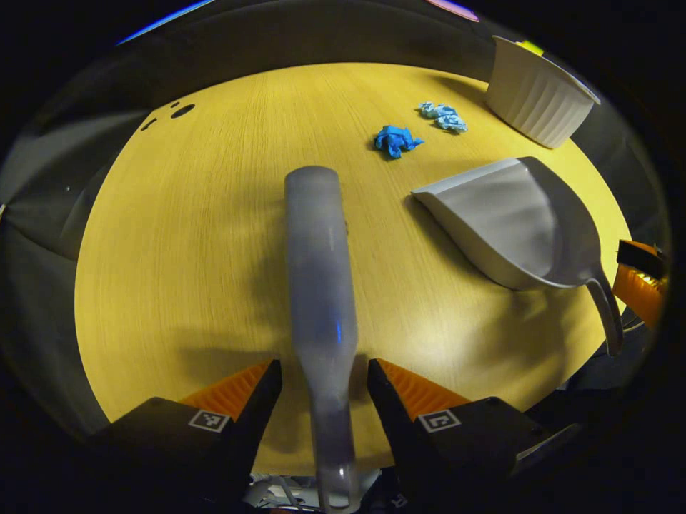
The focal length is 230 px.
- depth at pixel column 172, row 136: 23.6 cm
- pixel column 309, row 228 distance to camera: 12.0 cm
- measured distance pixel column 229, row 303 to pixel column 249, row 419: 11.0 cm
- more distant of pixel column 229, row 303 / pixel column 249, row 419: pixel column 229, row 303
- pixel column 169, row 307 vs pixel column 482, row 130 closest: pixel column 169, row 307
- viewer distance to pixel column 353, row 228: 18.2 cm
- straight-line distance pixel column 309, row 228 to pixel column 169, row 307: 15.4 cm
